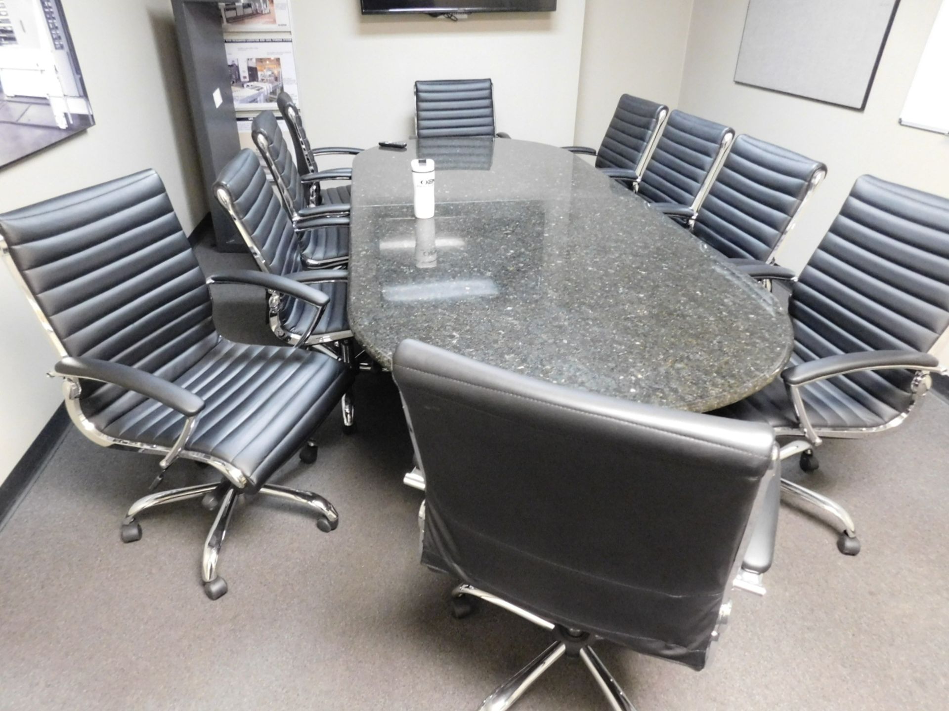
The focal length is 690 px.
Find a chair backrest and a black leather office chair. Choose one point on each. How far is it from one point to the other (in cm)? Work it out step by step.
Chair backrest: at (583, 499), depth ≈ 101.3 cm
Black leather office chair: at (288, 264), depth ≈ 214.4 cm
Offset across the image ≈ 88.9 cm
Depth offset = 214.4 - 101.3 = 113.1 cm
Total distance = sqrt(offset across the image^2 + depth offset^2) = sqrt(88.9^2 + 113.1^2) = 143.9 cm
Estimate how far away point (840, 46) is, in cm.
282.7
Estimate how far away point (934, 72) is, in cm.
239.9
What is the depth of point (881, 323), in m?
1.707
